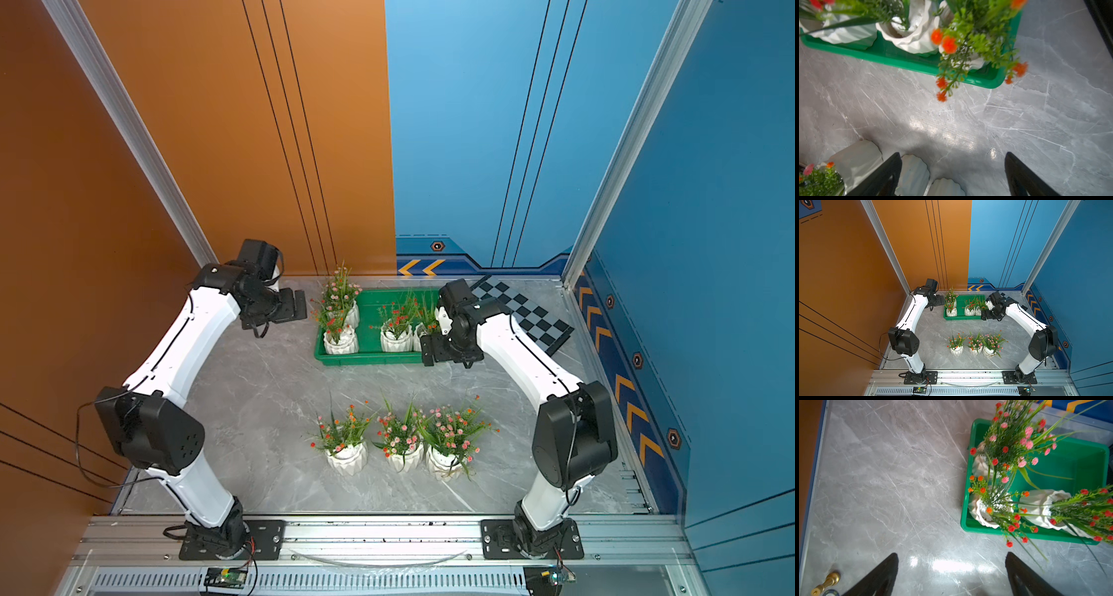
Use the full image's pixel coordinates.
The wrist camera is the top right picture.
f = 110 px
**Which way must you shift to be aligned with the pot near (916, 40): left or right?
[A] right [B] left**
B

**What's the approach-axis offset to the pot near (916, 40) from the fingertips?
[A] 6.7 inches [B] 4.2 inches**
B

